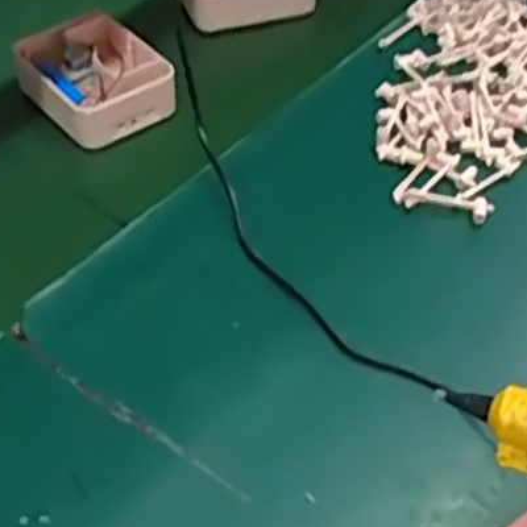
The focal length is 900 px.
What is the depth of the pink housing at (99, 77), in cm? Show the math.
Edges: (36, 105), (156, 51)
Physical size: about 11.6 cm
Size in the image = sqrt((156 - 36)^2 + (105 - 51)^2) = 132 px
Distance = focal length * physical size / size in the image = 900 * 11.6 / 132 = 79.1 cm
